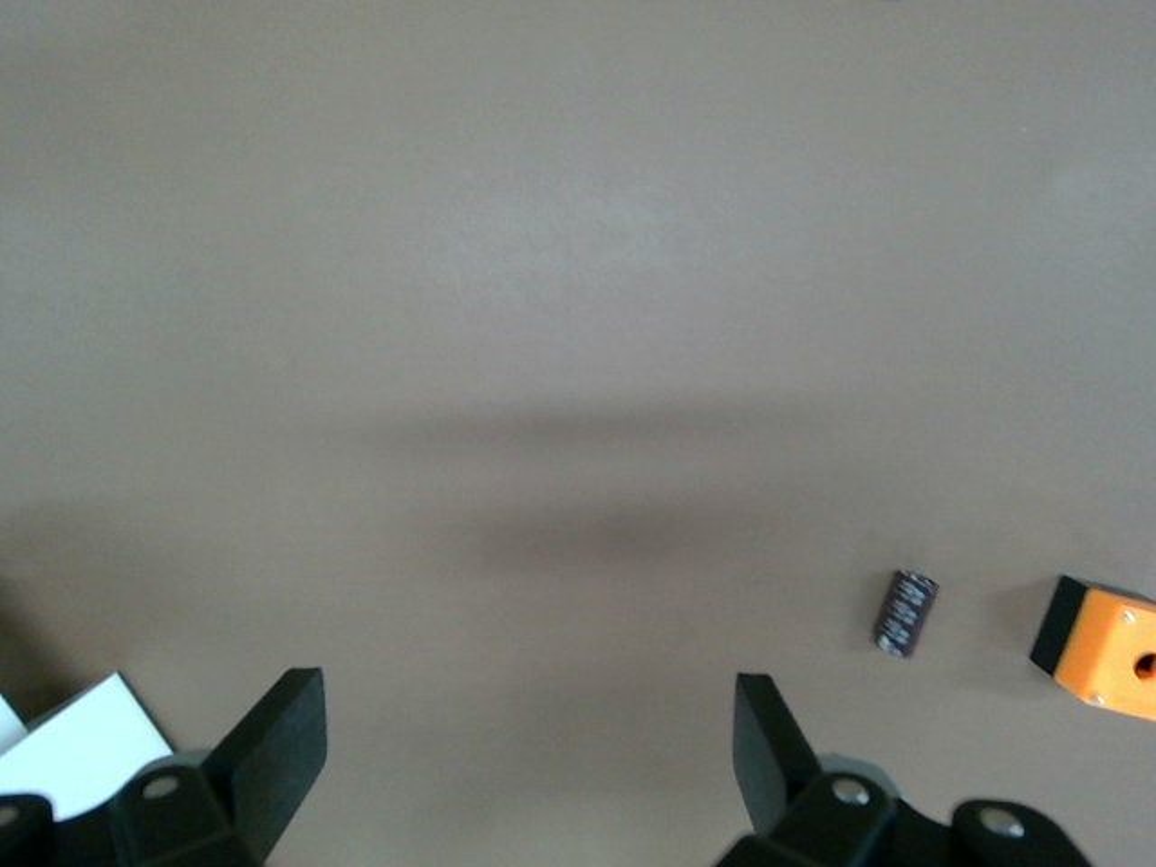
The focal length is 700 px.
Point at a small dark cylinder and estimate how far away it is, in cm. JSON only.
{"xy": [905, 613], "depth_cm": 53.2}
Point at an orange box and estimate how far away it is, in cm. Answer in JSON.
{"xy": [1102, 647], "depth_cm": 49.8}
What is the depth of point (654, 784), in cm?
58.5
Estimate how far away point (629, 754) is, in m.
0.580
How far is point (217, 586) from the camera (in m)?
0.558
